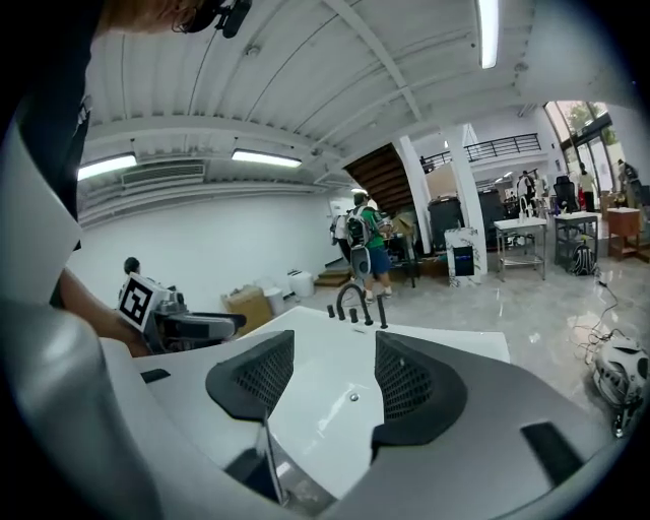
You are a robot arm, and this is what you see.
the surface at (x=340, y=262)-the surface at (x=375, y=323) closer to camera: the surface at (x=375, y=323)
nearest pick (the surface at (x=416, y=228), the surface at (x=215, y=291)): the surface at (x=215, y=291)
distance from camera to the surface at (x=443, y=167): 9.4 ft
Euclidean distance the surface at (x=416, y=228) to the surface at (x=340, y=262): 8.2 ft
